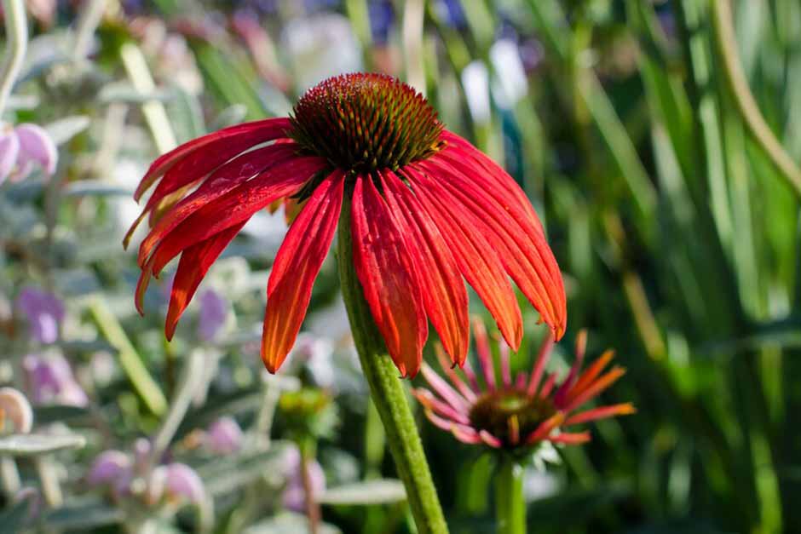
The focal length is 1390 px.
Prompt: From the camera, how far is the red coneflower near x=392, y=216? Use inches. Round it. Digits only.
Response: 11

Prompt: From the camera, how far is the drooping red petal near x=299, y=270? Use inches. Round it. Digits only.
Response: 11

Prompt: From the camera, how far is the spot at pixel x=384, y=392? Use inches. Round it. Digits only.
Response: 11

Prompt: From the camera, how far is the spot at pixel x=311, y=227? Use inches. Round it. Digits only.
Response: 11

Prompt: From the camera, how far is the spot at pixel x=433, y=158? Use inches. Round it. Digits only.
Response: 13

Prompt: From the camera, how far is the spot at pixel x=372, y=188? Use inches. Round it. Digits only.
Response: 12

